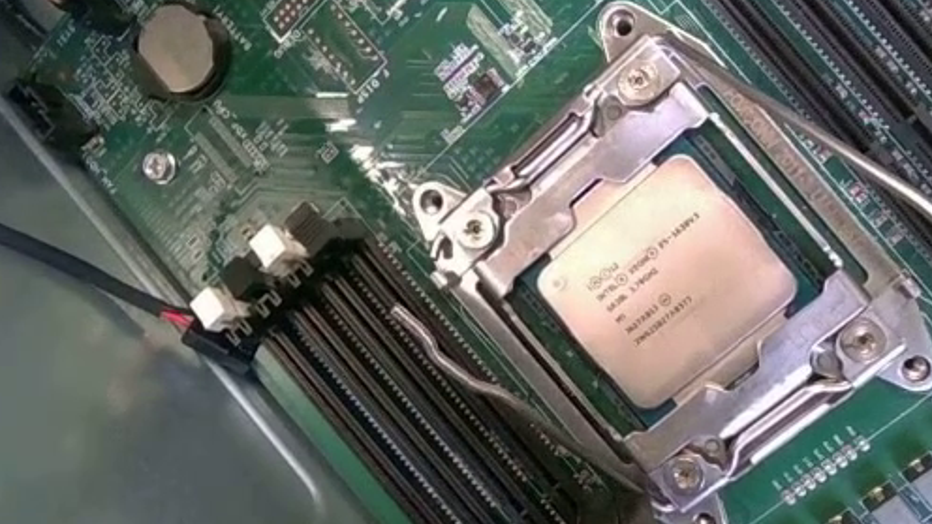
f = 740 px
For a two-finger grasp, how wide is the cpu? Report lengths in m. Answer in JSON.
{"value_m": 0.043}
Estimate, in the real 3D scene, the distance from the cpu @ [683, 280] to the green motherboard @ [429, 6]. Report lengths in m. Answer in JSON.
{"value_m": 0.082}
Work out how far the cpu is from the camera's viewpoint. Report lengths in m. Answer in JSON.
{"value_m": 0.151}
